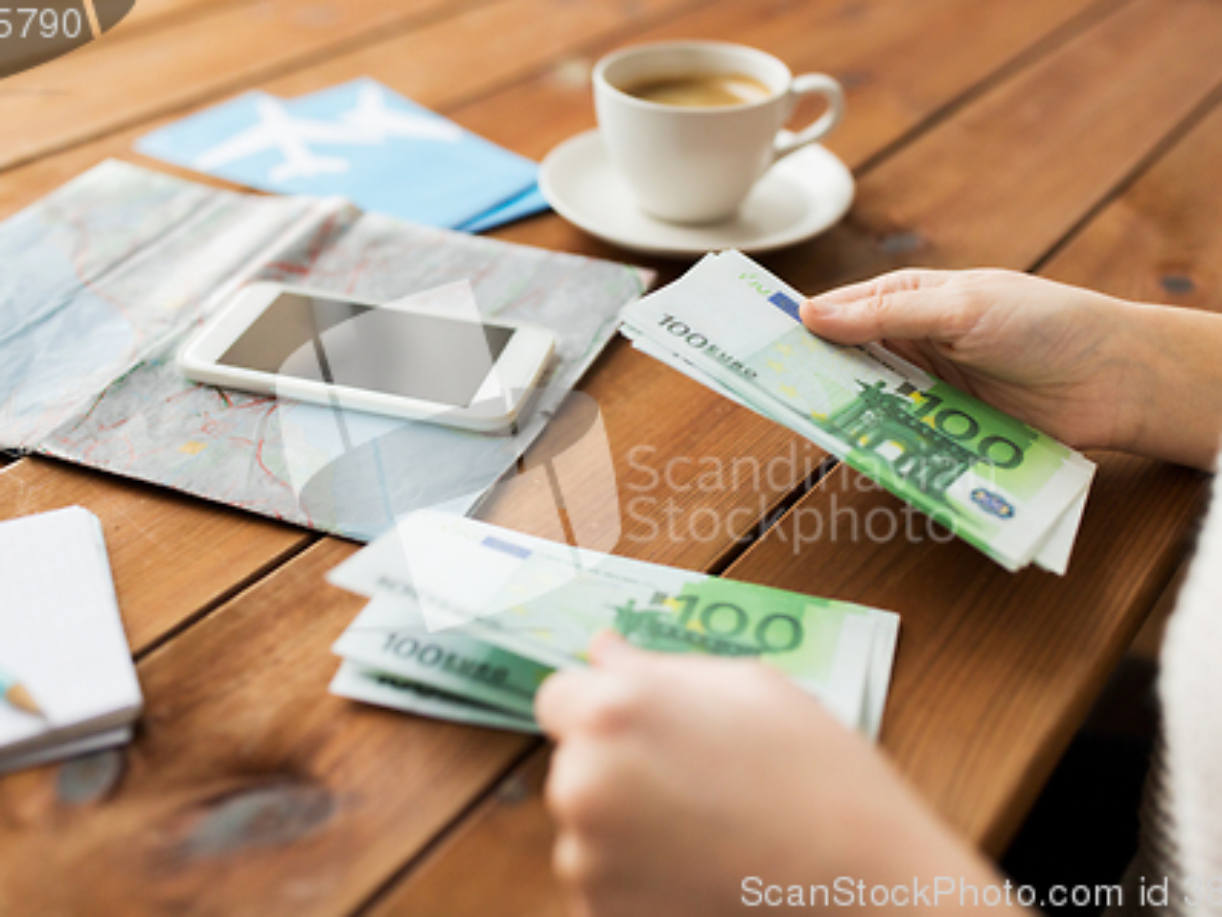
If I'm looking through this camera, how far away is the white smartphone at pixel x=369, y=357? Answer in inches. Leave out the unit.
19.2
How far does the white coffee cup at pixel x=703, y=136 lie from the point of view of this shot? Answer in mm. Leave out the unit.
544
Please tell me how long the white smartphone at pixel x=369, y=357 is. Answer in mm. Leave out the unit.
120
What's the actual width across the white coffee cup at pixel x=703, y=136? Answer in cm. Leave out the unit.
9.6
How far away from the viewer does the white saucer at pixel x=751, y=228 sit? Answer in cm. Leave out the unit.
58.3
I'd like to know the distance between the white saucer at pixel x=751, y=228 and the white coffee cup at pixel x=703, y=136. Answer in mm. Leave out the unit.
54
